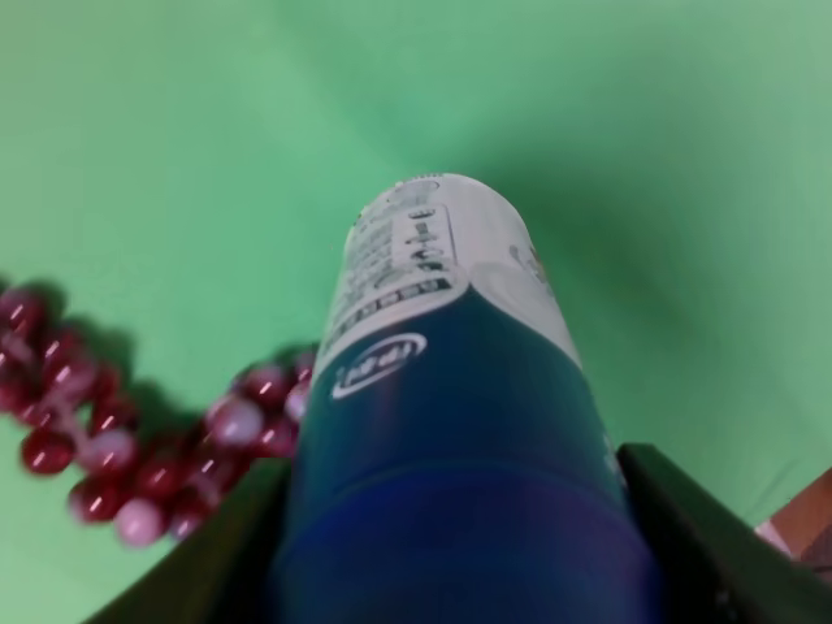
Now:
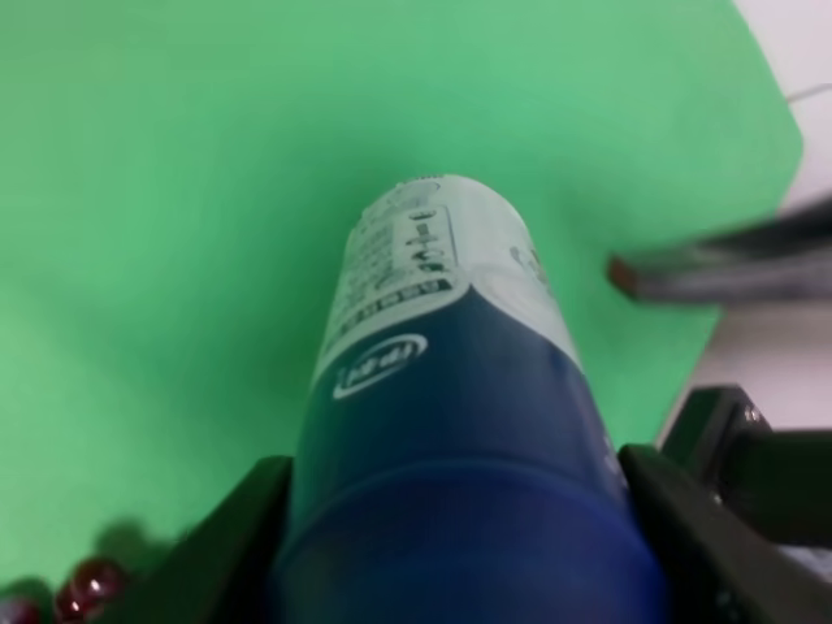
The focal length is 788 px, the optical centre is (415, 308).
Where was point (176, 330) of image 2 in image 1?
[464, 141]
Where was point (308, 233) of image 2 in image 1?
[601, 65]
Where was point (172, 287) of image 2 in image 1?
[467, 101]
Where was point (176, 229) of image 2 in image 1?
[478, 45]
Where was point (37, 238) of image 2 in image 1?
[361, 38]
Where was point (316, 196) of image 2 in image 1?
[615, 28]
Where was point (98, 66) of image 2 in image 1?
out of view
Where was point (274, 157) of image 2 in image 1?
out of view
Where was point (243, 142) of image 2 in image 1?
out of view
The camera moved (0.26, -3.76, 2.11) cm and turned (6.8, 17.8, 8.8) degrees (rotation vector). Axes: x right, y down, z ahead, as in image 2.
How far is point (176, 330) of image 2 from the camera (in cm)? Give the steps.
Same point in image 1: (464, 141)
Lens distortion: small
Corrected for the turn = (464, 141) rotated by (-6.8, -17.8, -8.8) degrees = (197, 247)
Shift in y = 247 - 330 = -83 px
Pixels from centre = 247 - 308 = -61 px
Depth = (focal length * move down - pixels from centre * move ahead) / shift = (788 * (-3.76) - (-61) * 2.11) / (-83) = (-2962.88 - (-128.71)) / (-83) = -2834.17 / (-83) = 34.1 cm
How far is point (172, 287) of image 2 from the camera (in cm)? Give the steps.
Same point in image 1: (467, 101)
Lens distortion: small
Corrected for the turn = (467, 101) rotated by (-6.8, -17.8, -8.8) degrees = (195, 207)
Shift in y = 207 - 287 = -80 px
Pixels from centre = 207 - 308 = -101 px
Depth = (focal length * move down - pixels from centre * move ahead) / shift = (788 * (-3.76) - (-101) * 2.11) / (-80) = (-2962.88 - (-213.11)) / (-80) = -2749.77 / (-80) = 34.4 cm
